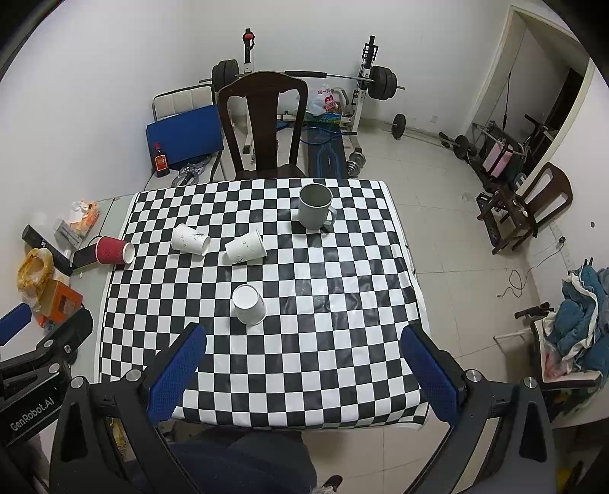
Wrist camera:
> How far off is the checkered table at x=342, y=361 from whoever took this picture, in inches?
19.1 in
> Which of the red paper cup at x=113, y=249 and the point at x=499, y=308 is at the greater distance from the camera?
The point at x=499, y=308
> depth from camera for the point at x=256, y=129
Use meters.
1.029 m
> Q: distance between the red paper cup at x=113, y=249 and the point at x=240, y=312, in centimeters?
43.5 cm
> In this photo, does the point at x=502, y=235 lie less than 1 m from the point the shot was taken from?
No
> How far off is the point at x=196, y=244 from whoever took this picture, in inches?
21.6 in
